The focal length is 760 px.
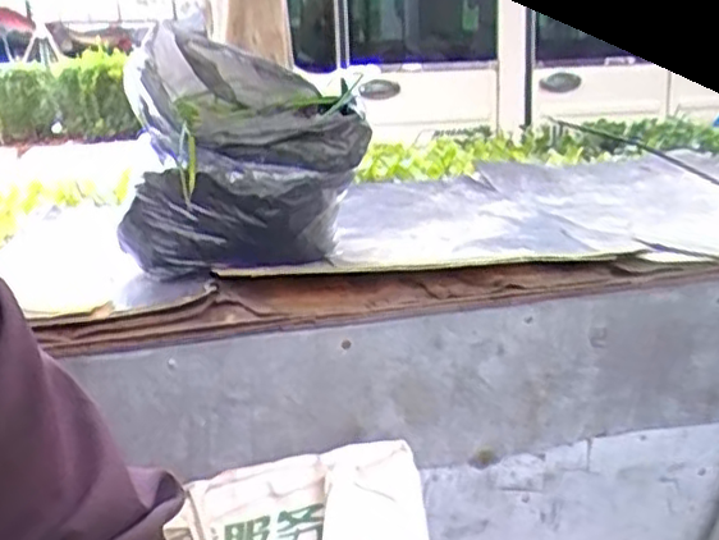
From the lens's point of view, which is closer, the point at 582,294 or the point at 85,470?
the point at 85,470

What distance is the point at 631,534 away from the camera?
3.517ft

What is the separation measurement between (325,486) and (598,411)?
1.261 feet

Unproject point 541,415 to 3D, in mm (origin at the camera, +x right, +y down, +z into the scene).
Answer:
(229, 182, 958)

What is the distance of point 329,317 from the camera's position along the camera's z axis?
2.830 ft

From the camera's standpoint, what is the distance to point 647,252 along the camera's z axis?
1.045 meters

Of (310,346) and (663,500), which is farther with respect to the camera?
(663,500)

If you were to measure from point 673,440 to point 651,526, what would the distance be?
134 mm

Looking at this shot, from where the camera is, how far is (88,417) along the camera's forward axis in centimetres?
29.9

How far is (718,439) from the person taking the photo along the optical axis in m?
1.050

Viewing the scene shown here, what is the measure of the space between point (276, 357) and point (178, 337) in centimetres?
11.0

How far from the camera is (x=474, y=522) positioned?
3.226 feet

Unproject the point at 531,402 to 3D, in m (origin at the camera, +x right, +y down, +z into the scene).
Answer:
(0.216, 0.166, 0.960)

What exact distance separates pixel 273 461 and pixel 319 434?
0.060 meters

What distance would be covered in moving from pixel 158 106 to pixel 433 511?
0.594 m

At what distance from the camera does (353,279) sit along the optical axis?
0.958 meters

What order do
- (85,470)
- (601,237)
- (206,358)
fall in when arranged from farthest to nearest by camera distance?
(601,237), (206,358), (85,470)

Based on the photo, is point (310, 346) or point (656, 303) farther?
point (656, 303)

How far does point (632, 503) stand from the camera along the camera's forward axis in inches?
41.67

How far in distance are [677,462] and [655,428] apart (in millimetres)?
69

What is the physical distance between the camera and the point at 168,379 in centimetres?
84.4

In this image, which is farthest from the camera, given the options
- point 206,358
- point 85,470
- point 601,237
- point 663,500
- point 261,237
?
point 601,237

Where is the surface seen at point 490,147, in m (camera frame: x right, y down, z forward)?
(0.449, -0.419, 2.617)
